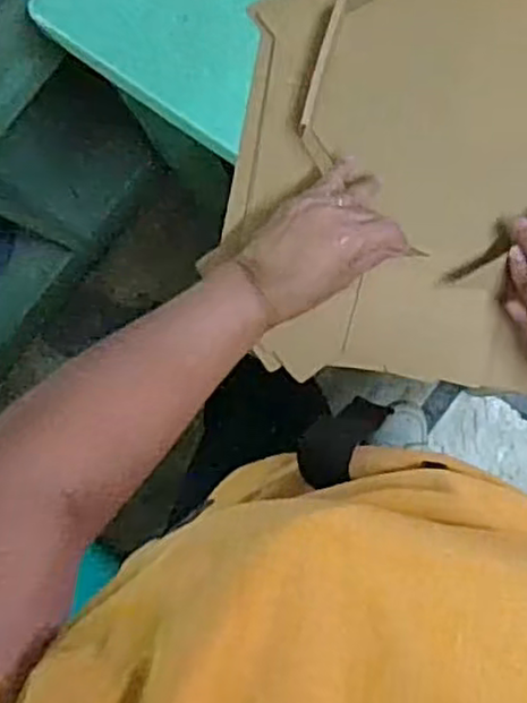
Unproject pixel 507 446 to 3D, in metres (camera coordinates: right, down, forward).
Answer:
(0.397, 0.151, 1.279)

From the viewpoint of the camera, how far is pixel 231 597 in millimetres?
229

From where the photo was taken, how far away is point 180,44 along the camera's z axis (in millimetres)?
639

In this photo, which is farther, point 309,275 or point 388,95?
point 388,95

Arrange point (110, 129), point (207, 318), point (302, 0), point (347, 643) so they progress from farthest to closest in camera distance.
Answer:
point (110, 129), point (302, 0), point (207, 318), point (347, 643)

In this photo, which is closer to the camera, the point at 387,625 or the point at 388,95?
the point at 387,625

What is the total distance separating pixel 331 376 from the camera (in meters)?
1.29

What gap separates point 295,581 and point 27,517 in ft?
0.45

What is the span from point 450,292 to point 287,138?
0.579ft

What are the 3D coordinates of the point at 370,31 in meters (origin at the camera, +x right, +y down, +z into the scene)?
(0.088, -0.266, 0.621)

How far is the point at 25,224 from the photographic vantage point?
1253mm

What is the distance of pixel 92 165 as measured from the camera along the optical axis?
49.92 inches

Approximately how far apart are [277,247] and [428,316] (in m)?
0.14

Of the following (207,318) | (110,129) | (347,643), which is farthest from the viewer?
(110,129)

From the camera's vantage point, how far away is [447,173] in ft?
2.17

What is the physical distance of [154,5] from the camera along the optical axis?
64.2 cm

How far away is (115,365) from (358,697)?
23.5 centimetres

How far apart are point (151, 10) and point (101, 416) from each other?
1.333 ft

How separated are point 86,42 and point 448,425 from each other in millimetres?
873

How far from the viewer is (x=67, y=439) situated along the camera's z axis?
36.6 centimetres

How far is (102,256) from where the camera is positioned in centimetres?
134.0

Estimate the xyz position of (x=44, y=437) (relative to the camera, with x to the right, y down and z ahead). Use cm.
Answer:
(-9.5, 3.6, 36.4)
